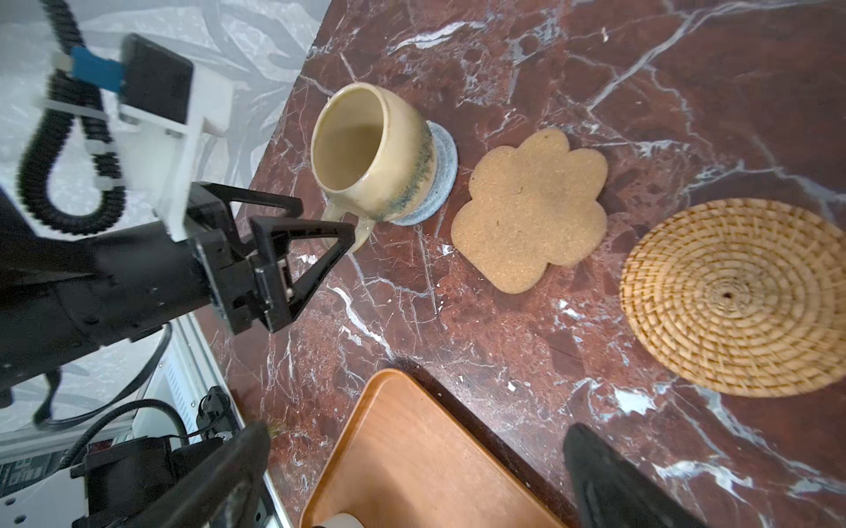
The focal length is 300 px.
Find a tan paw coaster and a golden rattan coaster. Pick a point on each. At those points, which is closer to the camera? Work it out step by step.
Tan paw coaster: pixel (531, 210), depth: about 24.0 cm
Golden rattan coaster: pixel (737, 297), depth: about 17.4 cm
Compare the depths: 17.4 < 24.0
Closer: golden rattan coaster
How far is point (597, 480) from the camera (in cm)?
7.8
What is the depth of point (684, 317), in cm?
18.4
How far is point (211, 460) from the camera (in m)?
0.076
